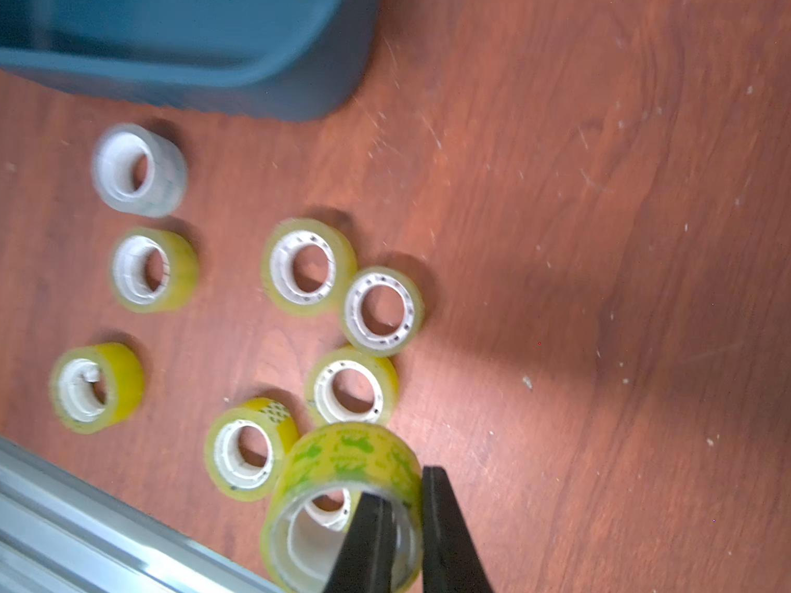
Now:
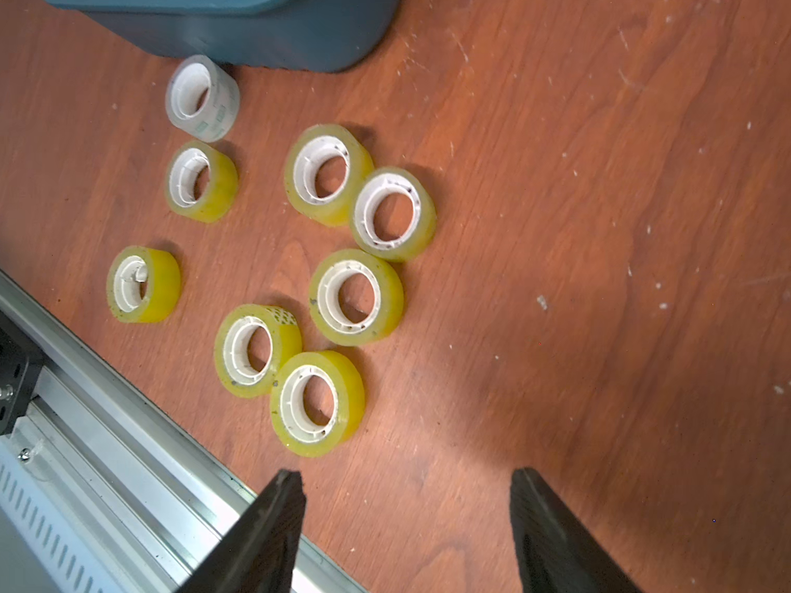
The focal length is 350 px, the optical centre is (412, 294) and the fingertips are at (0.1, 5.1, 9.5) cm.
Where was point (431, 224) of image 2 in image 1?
[420, 314]
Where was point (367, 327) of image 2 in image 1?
[369, 420]
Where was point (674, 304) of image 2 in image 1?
[634, 378]
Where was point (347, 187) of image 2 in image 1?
[334, 286]
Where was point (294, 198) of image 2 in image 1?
[274, 294]
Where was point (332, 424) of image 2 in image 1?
[347, 506]
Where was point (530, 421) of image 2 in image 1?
[524, 484]
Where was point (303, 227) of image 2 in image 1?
[283, 315]
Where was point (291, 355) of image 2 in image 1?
[291, 446]
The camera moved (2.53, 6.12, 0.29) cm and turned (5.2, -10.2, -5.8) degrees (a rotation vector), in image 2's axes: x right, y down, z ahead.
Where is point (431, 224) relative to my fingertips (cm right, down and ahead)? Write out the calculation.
In image 1: (420, 314)
Lens distortion: small
Without the rotation = (420, 314) rotated by (-5.2, 10.2, 5.8) degrees = (480, 351)
Shift in y = 351 - 224 = 127 px
Pixels from centre = 351 - 294 = 57 px
Depth = (focal length * move down - pixels from centre * move ahead) / shift = (350 * 6.12 - 57 * 0.29) / 127 = (2142 - 16.53) / 127 = 2125.47 / 127 = 16.7 cm
Right of the camera ≈ 0.9 cm
Down from the camera ≈ -3.1 cm
Offset = (right, down, depth) - fingertips = (0.9, -3.1, 16.7) - (0.1, 5.1, 9.5) = (0.8, -8.2, 7.2) cm
Is that point where the fingertips would close? no
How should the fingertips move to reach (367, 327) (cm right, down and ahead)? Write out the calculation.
In image 1: (369, 420)
Lens distortion: small
Without the rotation = (369, 420) rotated by (-5.2, 10.2, 5.8) degrees = (417, 454)
Shift in y = 454 - 327 = 127 px
Pixels from centre = 454 - 294 = 160 px
Depth = (focal length * move down - pixels from centre * move ahead) / shift = (350 * 6.12 - 160 * 0.29) / 127 = (2142 - 46.4) / 127 = 2095.6 / 127 = 16.5 cm
Right of the camera = (x - centre x) * depth / focal length = (367 - 412) * 16.5 / 350 = -2.1 cm
Down from the camera = (y - centre y) * depth / focal length = (327 - 294) * 16.5 / 350 = 1.6 cm
Offset = (right, down, depth) - fingertips = (-2.1, 1.6, 16.5) - (0.1, 5.1, 9.5) = (-2.2, -3.5, 7.0) cm
Is that point where the fingertips would close? no
